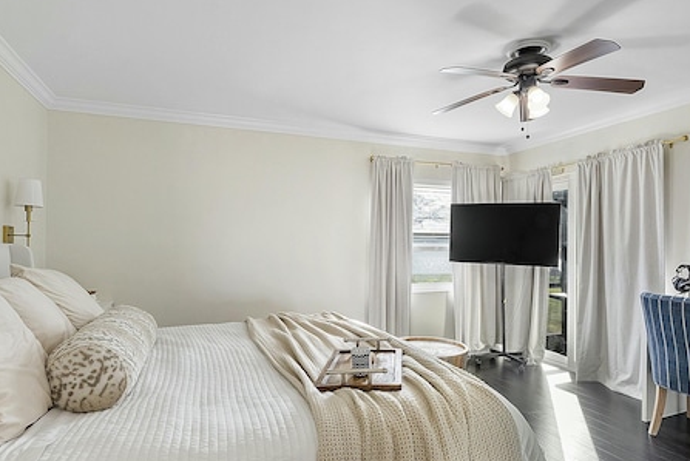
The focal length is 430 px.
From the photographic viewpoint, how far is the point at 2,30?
2.62 m

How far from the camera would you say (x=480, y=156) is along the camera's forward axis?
526 centimetres

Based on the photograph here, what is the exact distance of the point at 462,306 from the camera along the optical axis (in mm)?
4839

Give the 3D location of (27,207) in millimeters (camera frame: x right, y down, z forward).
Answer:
(-2088, -143, 2973)

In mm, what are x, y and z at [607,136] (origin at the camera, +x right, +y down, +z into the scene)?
(2505, -890, 4076)

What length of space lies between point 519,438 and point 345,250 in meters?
3.19

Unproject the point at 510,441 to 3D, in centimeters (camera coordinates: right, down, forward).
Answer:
(58, 74, 145)

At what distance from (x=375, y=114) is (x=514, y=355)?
3.13 metres

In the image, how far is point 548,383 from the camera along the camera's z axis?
12.9ft

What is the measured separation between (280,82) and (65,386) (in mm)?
2494

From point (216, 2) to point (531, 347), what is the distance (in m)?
4.39

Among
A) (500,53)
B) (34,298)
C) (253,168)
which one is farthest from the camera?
(253,168)

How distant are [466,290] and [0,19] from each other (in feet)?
14.5

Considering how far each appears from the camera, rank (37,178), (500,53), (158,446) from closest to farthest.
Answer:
(158,446)
(500,53)
(37,178)

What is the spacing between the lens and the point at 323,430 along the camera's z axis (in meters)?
1.32

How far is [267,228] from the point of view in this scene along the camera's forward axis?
168 inches

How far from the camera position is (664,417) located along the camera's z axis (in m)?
3.08

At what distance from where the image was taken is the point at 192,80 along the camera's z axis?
10.9 ft

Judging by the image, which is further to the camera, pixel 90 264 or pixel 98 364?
pixel 90 264

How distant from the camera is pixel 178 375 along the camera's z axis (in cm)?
191

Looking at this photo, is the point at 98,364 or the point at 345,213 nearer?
the point at 98,364

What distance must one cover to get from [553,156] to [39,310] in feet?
15.4

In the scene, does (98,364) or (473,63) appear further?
(473,63)
